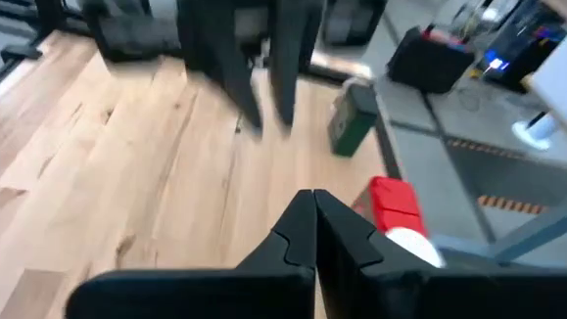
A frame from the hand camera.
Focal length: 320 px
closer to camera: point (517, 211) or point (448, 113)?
Point (517, 211)
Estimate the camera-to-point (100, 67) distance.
61 cm
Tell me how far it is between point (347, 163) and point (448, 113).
222 cm
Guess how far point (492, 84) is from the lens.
279 cm
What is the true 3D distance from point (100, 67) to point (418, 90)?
229 cm
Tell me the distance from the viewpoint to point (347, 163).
42 cm
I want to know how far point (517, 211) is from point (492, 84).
144 cm
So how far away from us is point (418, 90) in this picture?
240 cm
